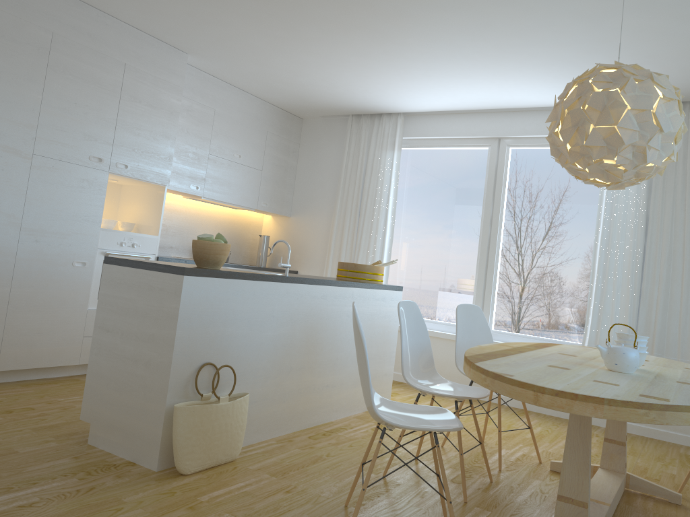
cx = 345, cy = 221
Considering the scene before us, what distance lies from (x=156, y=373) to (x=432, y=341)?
135 inches

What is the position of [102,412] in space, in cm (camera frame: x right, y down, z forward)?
(-122, 97, 299)

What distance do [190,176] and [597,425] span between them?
412cm

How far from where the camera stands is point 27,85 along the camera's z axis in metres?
3.95

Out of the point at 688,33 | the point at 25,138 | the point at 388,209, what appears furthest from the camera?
the point at 388,209

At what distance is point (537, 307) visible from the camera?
5384 millimetres

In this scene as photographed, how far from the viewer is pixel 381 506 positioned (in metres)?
2.66

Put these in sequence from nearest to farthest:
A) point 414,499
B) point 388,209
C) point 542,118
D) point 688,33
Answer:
point 414,499 < point 688,33 < point 542,118 < point 388,209

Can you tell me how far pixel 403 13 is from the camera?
3.83m

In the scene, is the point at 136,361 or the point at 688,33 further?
the point at 688,33

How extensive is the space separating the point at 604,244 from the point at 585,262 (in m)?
0.27

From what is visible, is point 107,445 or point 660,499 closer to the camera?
point 107,445

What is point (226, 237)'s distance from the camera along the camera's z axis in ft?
21.4

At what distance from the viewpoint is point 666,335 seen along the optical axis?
4.68 m

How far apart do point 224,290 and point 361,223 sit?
129 inches

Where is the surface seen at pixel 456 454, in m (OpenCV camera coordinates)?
(0.67, 1.42, 3.61)

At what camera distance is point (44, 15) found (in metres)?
4.02

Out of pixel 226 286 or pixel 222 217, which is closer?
pixel 226 286

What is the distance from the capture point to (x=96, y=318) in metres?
3.11

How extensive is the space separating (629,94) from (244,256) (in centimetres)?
484

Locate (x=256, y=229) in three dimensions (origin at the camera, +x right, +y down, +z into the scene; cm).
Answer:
(-103, 10, 694)

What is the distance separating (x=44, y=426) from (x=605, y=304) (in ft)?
13.6

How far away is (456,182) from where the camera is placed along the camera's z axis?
5.94 meters
